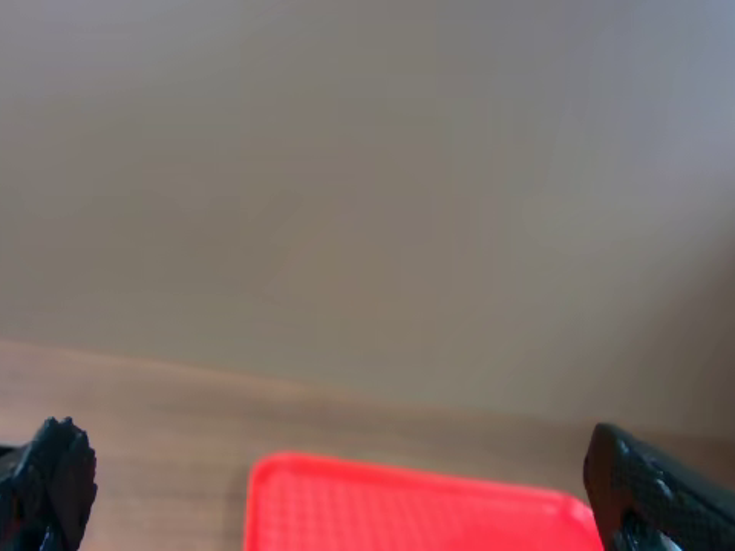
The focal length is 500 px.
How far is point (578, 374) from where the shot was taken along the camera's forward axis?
2.551ft

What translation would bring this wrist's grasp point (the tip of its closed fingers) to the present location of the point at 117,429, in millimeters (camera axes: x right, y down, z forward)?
(-257, 128, 410)

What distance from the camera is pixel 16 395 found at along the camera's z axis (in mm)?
507

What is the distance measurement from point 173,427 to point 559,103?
594 millimetres

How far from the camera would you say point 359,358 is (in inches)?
27.35

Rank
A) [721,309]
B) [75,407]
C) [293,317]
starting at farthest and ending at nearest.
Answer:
[721,309], [293,317], [75,407]

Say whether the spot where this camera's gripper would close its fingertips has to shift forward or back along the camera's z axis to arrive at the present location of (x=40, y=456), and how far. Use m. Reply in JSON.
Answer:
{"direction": "back", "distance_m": 0.018}

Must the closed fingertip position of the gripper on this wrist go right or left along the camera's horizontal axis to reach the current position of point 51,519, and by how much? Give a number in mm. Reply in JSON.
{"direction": "left", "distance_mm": 47}

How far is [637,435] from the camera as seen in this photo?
33.06 inches

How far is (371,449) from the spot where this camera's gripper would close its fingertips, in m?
0.535

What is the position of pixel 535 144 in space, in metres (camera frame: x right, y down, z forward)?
(0.209, -0.164, 0.636)

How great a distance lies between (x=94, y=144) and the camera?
0.537 metres

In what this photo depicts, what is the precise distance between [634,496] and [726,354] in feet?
2.981

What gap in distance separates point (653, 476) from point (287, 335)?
60.7 cm

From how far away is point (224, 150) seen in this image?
567 mm

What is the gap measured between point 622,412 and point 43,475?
0.897 m

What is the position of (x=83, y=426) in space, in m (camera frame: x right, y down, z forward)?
(-0.295, 0.157, 0.496)

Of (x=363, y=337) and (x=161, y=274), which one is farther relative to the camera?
(x=363, y=337)

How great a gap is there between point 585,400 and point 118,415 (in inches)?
26.52

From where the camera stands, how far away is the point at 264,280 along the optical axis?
631 mm

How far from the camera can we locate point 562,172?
656 millimetres

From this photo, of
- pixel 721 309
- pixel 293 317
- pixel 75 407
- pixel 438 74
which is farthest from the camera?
pixel 721 309

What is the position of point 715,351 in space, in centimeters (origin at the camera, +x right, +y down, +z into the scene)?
(55.0, 12.0, 81.2)

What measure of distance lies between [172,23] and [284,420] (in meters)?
0.466

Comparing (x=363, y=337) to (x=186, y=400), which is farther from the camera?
(x=363, y=337)

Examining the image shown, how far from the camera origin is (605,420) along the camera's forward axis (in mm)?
822

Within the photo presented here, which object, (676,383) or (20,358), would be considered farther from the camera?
(676,383)
